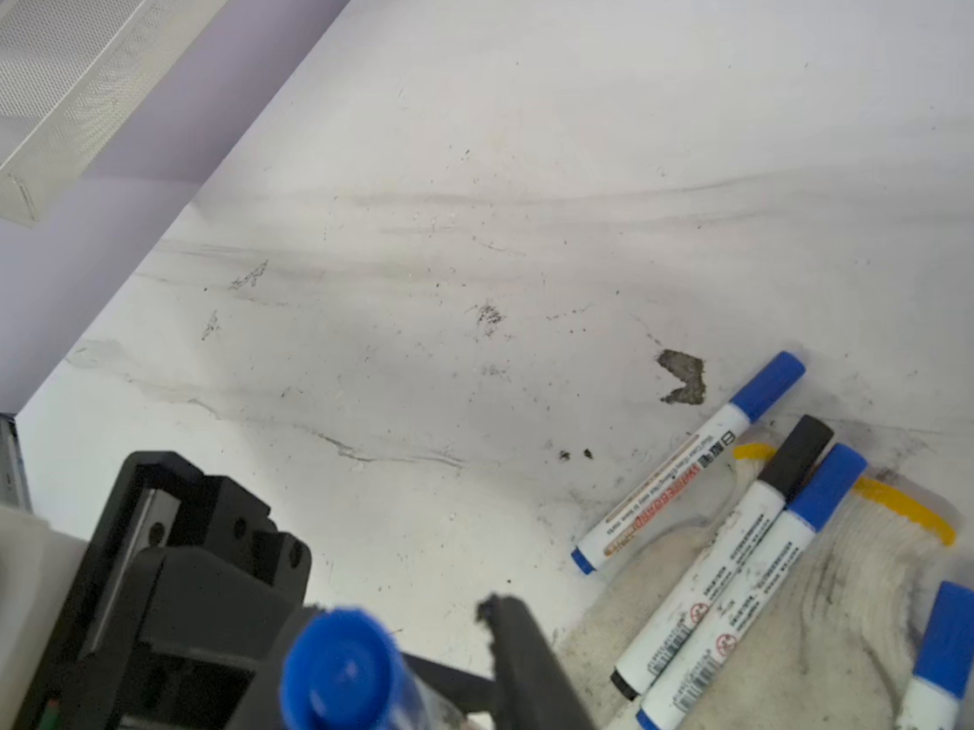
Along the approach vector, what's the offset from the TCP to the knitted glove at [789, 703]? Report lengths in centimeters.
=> 7.3 cm
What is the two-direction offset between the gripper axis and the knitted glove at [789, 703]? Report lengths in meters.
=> Right: 0.152 m / down: 0.146 m
